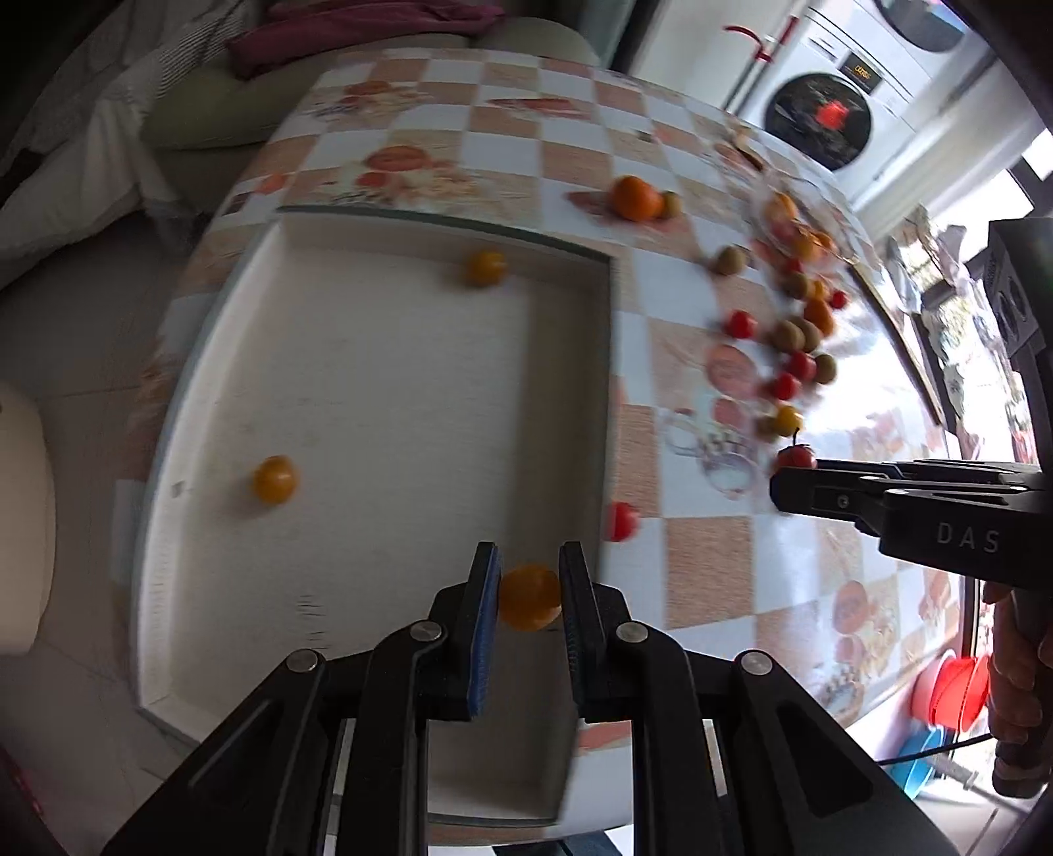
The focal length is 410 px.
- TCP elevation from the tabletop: 60 mm
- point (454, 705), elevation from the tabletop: 115 mm
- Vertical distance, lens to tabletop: 193 mm
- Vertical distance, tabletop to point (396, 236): 17 mm
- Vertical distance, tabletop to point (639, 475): 0 mm
